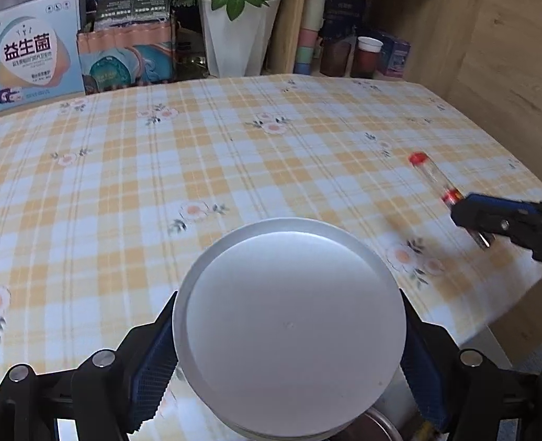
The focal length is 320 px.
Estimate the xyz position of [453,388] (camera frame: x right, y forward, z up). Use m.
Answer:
(0.044, 0.062, -0.042)

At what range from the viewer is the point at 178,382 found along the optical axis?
8.46 inches

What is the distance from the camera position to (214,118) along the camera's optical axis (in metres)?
0.49

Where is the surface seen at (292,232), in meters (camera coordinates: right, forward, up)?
(0.007, 0.105, -0.004)

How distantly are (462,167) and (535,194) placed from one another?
0.18 meters

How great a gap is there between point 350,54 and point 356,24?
0.785ft

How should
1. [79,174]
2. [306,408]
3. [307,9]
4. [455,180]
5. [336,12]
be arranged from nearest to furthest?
1. [306,408]
2. [79,174]
3. [455,180]
4. [307,9]
5. [336,12]

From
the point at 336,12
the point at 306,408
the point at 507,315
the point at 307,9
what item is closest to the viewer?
the point at 306,408

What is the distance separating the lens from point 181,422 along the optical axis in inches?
7.76

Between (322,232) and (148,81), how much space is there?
0.61m

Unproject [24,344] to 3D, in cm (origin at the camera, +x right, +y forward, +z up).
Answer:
(-21.8, 20.6, -11.0)

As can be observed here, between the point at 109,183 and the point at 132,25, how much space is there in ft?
1.13

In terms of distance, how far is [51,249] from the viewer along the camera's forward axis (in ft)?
0.92

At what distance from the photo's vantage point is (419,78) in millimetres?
797

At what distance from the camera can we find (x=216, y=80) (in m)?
0.60

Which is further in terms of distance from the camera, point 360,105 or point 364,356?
point 360,105

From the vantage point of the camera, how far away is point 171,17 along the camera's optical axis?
520 millimetres

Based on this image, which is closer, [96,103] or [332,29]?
[96,103]

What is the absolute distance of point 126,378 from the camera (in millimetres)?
68

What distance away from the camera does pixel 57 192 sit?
0.34m

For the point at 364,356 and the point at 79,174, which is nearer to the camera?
the point at 364,356

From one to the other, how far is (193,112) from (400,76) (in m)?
0.68
